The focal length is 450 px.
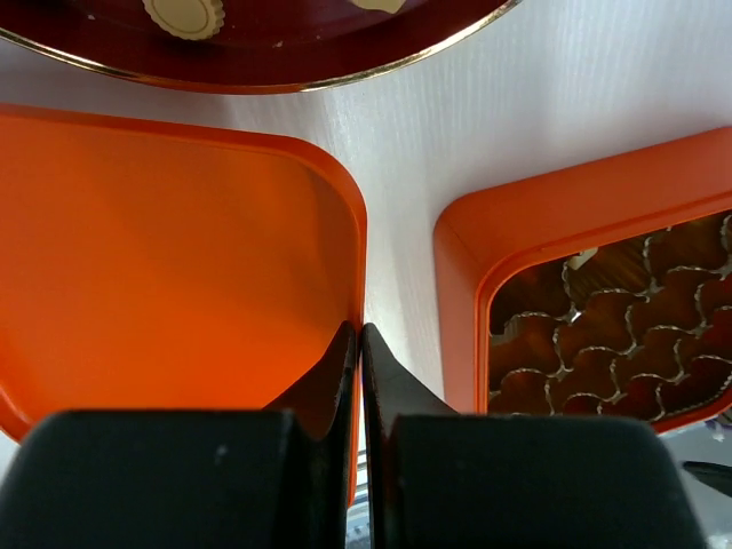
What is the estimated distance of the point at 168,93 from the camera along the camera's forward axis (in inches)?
6.45

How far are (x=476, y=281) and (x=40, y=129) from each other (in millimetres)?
155

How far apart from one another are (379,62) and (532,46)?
0.077 metres

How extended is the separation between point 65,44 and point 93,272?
7.1 cm

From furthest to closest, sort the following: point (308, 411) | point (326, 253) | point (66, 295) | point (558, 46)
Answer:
1. point (558, 46)
2. point (66, 295)
3. point (326, 253)
4. point (308, 411)

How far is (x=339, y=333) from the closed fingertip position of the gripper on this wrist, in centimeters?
1.8

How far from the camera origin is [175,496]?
0.100 feet

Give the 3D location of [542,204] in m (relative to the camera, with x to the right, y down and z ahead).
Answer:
(0.080, -0.033, 0.203)

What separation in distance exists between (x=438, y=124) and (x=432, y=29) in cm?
4.8

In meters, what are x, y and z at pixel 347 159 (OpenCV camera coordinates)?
(-0.009, -0.051, 0.196)

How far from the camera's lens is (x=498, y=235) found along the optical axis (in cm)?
19.2

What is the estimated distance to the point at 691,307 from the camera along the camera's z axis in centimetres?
24.6

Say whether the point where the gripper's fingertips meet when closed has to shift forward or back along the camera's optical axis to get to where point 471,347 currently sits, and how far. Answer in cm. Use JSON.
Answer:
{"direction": "forward", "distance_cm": 6.2}

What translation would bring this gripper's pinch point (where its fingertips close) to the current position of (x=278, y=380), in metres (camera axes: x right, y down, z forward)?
(-0.032, 0.023, 0.031)

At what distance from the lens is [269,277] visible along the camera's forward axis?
147mm

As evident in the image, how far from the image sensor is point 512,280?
221mm

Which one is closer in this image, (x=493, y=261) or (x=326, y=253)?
(x=326, y=253)

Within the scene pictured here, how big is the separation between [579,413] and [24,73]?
0.321m

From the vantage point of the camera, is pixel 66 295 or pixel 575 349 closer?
pixel 66 295

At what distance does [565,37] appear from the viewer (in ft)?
0.611

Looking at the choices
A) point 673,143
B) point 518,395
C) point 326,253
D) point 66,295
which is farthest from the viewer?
point 518,395

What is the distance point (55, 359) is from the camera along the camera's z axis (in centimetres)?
18.9

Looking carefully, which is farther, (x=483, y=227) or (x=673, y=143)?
(x=673, y=143)

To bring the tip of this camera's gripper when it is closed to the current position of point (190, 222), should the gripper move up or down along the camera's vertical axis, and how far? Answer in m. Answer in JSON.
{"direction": "up", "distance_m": 0.035}

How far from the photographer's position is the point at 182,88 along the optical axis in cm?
14.1

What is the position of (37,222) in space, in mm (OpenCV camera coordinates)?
(-105, -17, 141)

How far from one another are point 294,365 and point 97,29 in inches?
5.04
